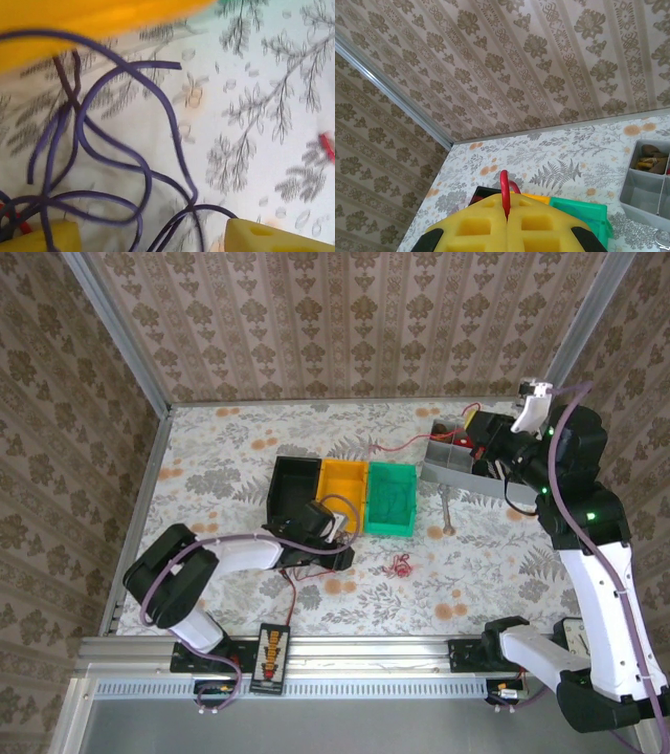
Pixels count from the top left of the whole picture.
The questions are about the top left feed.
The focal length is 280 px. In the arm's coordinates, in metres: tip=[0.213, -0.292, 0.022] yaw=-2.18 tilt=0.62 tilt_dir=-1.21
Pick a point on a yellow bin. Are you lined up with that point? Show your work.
Yellow bin: at (58, 5)
Where the gripper would land if lowered vertically: (139, 225)
Error right in the picture ≈ -0.032 m
Error up in the picture ≈ 0.062 m
Picture right, in the arm's axes = (cos(yaw), sin(yaw)) = (cos(-2.18), sin(-2.18)) = (-0.572, -0.820)
Picture up, in the arm's axes = (-sin(yaw), cos(yaw)) = (0.820, -0.572)
Move = error right × picture right + error up × picture up = -0.032 × (-0.572, -0.820) + 0.062 × (0.820, -0.572) = (0.069, -0.009) m
Goal = tip + move = (0.213, -0.292) + (0.069, -0.009) = (0.282, -0.301) m
Distance to move = √(0.069² + (-0.009)²) = 0.070 m
Lined up (within 0.02 m)? 0.070 ≥ 0.02, so no
